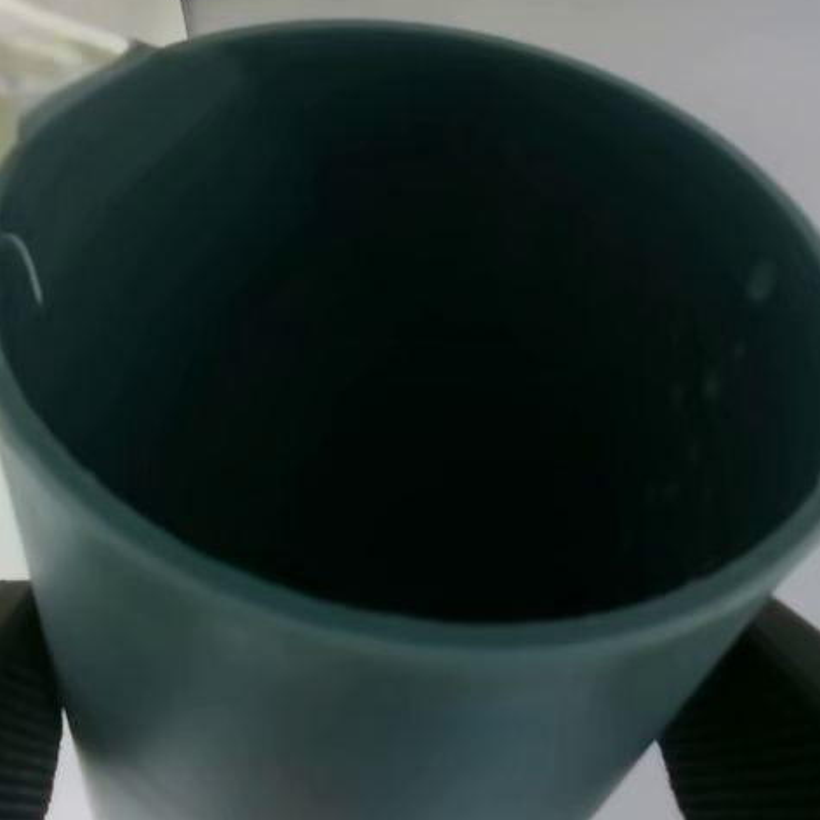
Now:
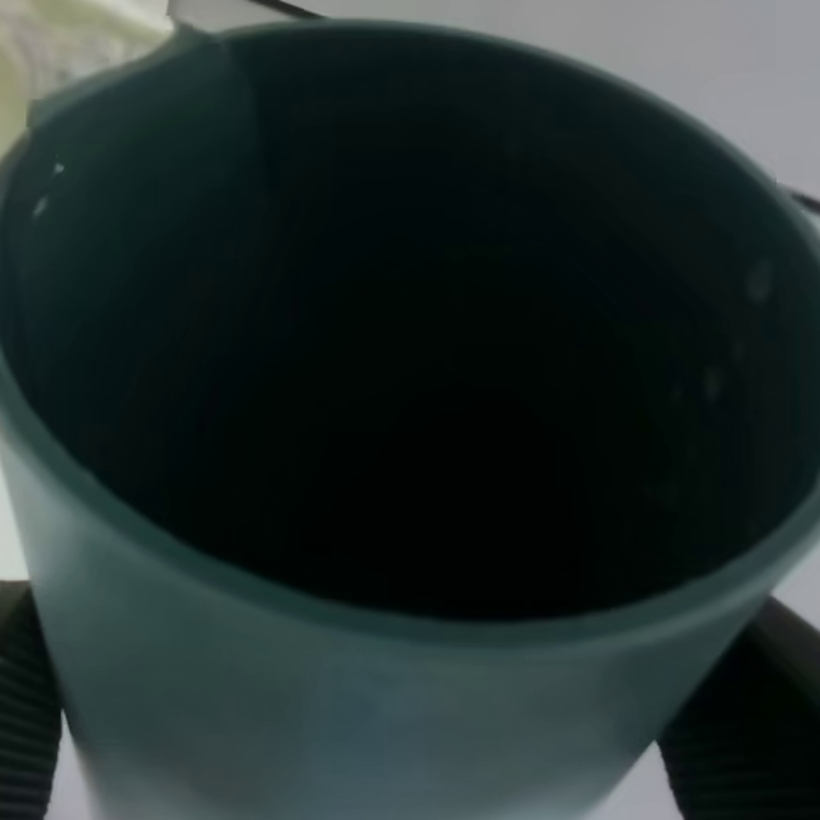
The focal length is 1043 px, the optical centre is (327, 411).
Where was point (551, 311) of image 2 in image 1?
[531, 216]
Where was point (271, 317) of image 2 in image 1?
[275, 317]
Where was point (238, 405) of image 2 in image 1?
[284, 408]
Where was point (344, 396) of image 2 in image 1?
[383, 364]
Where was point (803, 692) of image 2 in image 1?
on the gripper
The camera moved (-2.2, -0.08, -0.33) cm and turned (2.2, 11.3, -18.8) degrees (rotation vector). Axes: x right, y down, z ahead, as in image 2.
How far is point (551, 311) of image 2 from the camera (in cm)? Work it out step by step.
Same point in image 1: (531, 216)
Lens distortion: small
Without the rotation = (531, 216) rotated by (-2.2, -11.3, 18.8) degrees = (370, 302)
Parallax in x = 370 − 551 = -181 px
Pixels from centre = 370 − 327 = 43 px
Depth = (focal length × move right − pixels from centre × move ahead) ÷ parallax = (1043 × (-2.2) − 43 × (-0.33)) ÷ (-181) = (-2294.6 − (-14.19)) ÷ (-181) = -2280.41 ÷ (-181) = 12.6 cm
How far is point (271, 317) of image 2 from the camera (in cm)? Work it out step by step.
Same point in image 1: (275, 317)
Lens distortion: small
Without the rotation = (275, 317) rotated by (-2.2, -11.3, 18.8) degrees = (96, 309)
Parallax in x = 96 − 271 = -175 px
Pixels from centre = 96 − 327 = -231 px
Depth = (focal length × move right − pixels from centre × move ahead) ÷ parallax = (1043 × (-2.2) − (-231) × (-0.33)) ÷ (-175) = (-2294.6 − 76.23) ÷ (-175) = -2370.83 ÷ (-175) = 13.5 cm
